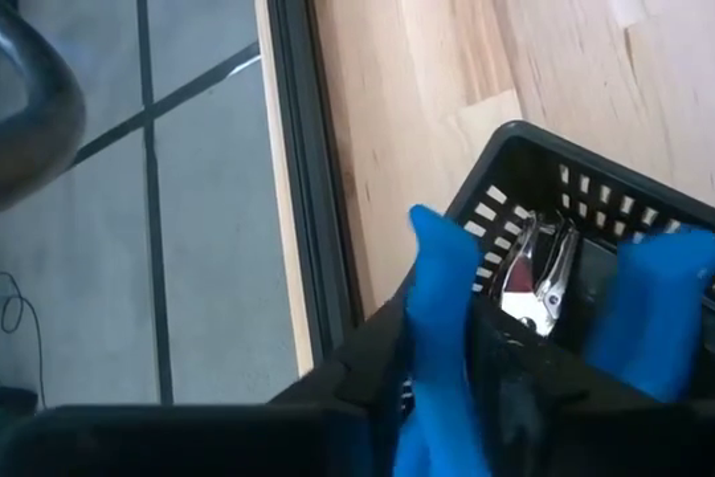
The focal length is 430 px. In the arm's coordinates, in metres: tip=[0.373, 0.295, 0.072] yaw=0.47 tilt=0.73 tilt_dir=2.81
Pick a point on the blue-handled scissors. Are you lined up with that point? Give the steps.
Blue-handled scissors: pixel (540, 312)
Going straight down, the gripper lands at: (437, 317)
Error right in the picture ≈ 0.008 m
Error up in the picture ≈ 0.000 m
Picture right, in the arm's axes = (cos(yaw), sin(yaw)) = (cos(0.47), sin(0.47)) = (0.892, 0.453)
Picture up, in the arm's axes = (-sin(yaw), cos(yaw)) = (-0.453, 0.892)
Move = error right × picture right + error up × picture up = 0.008 × (0.892, 0.453) + 0.000 × (-0.453, 0.892) = (0.007, 0.004) m
New position = tip + move = (0.373, 0.295) + (0.007, 0.004) = (0.380, 0.299) m
Distance to move = √(0.007² + 0.004²) = 0.008 m
Lined up (within 0.02 m)? 0.008 < 0.02, so yes
